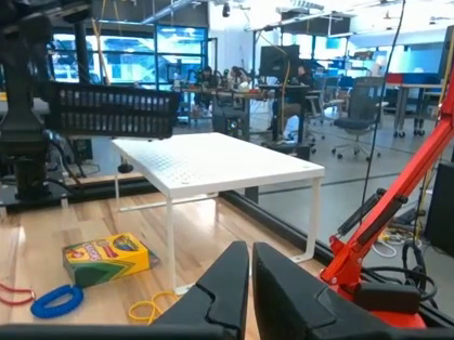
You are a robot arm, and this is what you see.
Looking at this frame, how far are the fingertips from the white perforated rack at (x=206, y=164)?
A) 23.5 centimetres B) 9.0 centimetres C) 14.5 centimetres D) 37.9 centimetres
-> D
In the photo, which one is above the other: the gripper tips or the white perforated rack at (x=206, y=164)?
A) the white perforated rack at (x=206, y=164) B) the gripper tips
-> A
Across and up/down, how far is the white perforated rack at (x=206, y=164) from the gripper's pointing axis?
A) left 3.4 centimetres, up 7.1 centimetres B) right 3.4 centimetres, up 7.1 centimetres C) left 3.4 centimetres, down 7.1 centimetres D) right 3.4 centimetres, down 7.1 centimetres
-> C
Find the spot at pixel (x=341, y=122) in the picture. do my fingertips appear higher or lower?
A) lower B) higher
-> A
